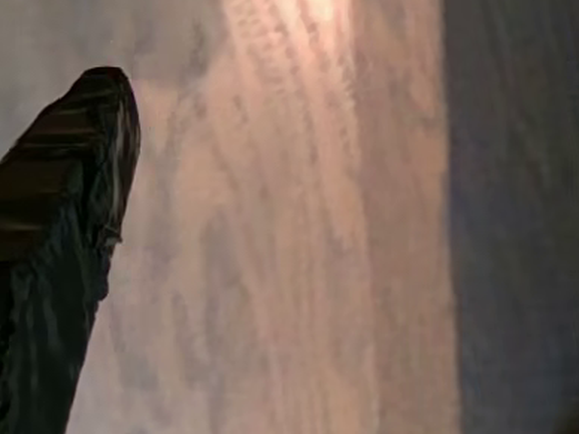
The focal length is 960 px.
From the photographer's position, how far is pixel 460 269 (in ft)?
1.62

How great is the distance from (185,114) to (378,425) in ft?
0.67

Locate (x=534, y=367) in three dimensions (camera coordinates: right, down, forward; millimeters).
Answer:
(137, 84, 525)

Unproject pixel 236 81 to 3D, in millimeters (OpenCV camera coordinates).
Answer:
(-23, -62, 439)

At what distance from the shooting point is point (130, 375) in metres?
0.49

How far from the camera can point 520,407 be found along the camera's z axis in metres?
0.53

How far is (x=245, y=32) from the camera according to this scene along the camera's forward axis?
431mm

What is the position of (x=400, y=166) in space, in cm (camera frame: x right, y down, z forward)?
(5.5, -2.5, 46.6)

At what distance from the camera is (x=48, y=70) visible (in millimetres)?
426

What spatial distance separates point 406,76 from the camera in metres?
0.45

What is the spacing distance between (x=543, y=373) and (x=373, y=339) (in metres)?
0.10

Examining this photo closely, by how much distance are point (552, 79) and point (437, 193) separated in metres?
0.08

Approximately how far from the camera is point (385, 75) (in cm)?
44.7

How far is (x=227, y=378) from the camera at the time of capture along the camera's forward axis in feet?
1.64

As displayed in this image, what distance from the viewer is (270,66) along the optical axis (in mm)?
438
